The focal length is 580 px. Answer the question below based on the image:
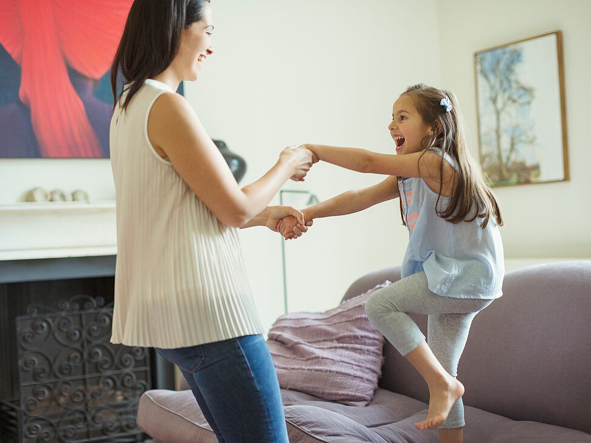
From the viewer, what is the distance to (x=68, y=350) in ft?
10.5

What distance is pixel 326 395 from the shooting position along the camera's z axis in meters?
2.15

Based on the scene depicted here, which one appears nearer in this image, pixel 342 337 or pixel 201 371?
pixel 201 371

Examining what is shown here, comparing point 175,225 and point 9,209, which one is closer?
point 175,225

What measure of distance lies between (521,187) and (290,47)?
6.15 ft

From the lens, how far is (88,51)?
10.6ft

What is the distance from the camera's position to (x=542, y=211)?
3934 mm

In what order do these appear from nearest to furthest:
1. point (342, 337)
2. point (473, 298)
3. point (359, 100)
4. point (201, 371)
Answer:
1. point (201, 371)
2. point (473, 298)
3. point (342, 337)
4. point (359, 100)

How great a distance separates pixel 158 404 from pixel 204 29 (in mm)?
1654

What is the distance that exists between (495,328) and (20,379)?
2400 mm

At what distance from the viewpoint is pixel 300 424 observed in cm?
174

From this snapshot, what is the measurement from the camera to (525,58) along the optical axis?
3940mm

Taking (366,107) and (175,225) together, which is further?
(366,107)

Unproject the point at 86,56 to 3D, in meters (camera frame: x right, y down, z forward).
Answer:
(-1.17, -0.92, 3.22)

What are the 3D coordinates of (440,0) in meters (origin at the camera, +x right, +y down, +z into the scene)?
(1.15, -1.75, 4.58)

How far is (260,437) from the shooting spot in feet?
3.24

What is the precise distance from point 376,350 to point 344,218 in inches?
75.1

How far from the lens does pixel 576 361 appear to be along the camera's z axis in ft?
5.54

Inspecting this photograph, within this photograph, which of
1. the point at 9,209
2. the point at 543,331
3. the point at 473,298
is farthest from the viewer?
the point at 9,209

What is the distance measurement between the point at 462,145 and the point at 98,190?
7.67ft

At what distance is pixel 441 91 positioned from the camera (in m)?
1.57

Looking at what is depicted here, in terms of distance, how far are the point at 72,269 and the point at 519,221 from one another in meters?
2.96

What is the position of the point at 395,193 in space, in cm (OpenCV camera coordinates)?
(30, -9, 173)
